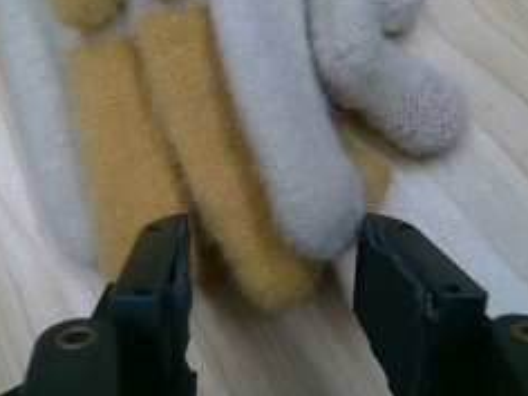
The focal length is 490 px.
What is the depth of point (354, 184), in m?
0.097
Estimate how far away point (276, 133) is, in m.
0.101
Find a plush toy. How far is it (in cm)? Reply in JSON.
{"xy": [202, 45], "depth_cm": 11.1}
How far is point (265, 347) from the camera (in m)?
0.114
